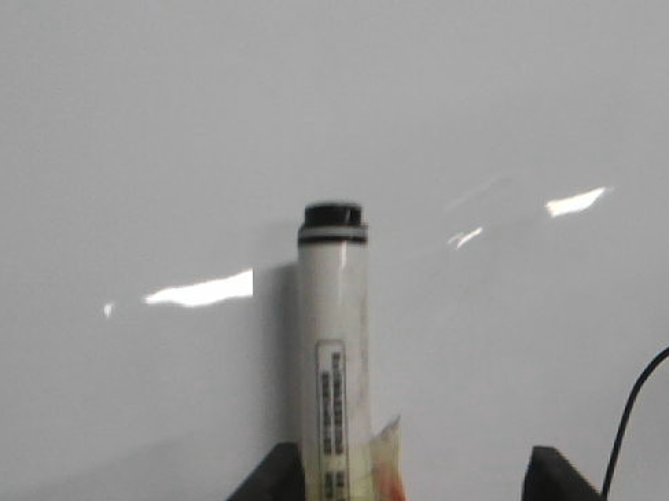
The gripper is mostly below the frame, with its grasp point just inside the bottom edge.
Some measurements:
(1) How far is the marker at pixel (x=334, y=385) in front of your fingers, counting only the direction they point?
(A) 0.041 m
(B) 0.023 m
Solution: (B)
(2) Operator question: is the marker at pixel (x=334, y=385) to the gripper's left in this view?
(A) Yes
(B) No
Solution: (A)
